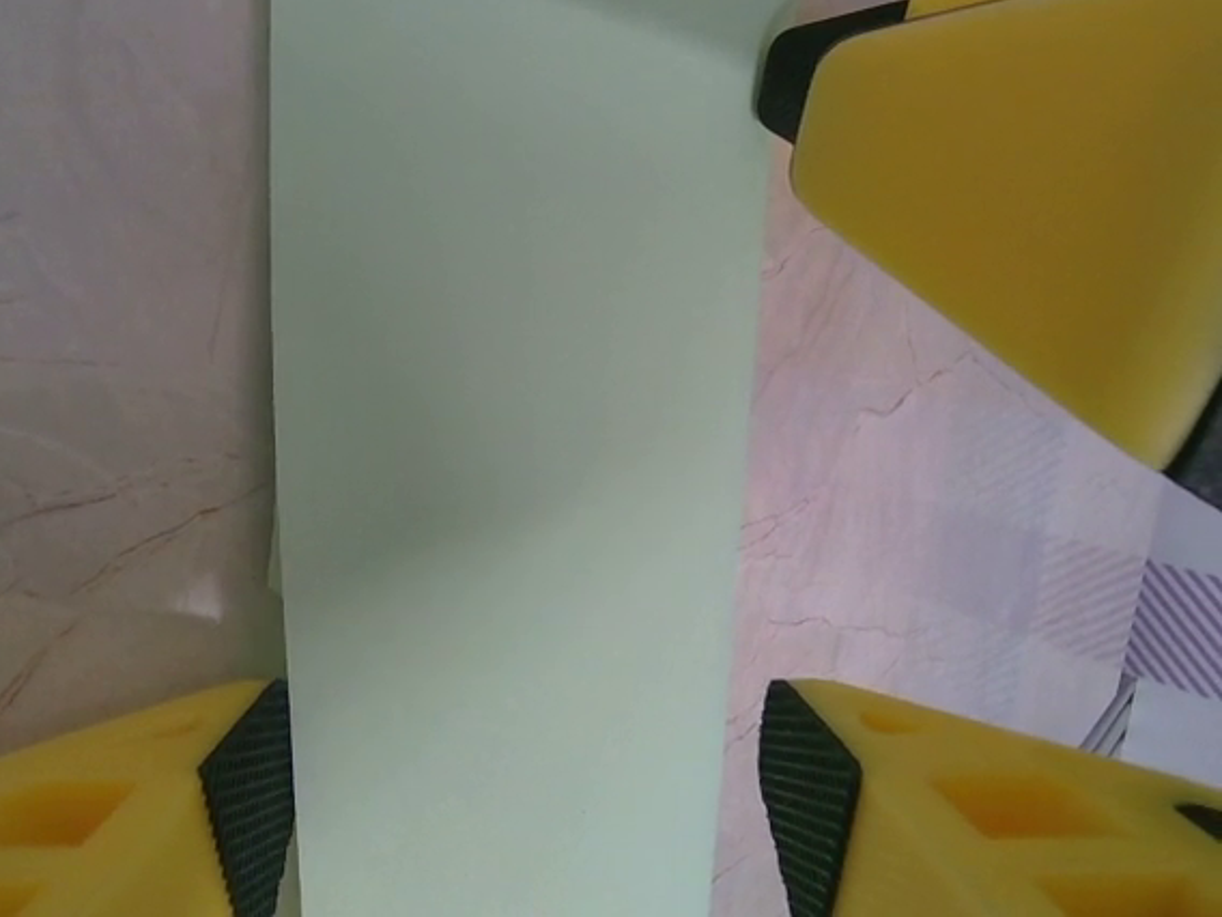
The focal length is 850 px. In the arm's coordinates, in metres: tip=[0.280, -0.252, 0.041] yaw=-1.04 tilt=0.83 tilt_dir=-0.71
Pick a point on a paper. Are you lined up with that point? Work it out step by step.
Paper: pixel (513, 401)
Going straight down, the gripper lands at: (397, 650)
Gap right in the picture ≈ 0.020 m
Gap up in the picture ≈ 0.030 m
Picture right, in the arm's axes = (cos(yaw), sin(yaw)) = (cos(-1.04), sin(-1.04)) = (0.506, -0.862)
Picture up, in the arm's axes = (-sin(yaw), cos(yaw)) = (0.862, 0.506)
Move = gap right · picture right + gap up · picture up = 0.020 · (0.506, -0.862) + 0.030 · (0.862, 0.506) = (0.036, -0.002) m
New position = tip + move = (0.280, -0.252) + (0.036, -0.002) = (0.316, -0.254) m
Distance to move = √(0.036² + (-0.002)²) = 0.036 m
Lined up (within 0.02 m)? 0.036 ≥ 0.02, so no
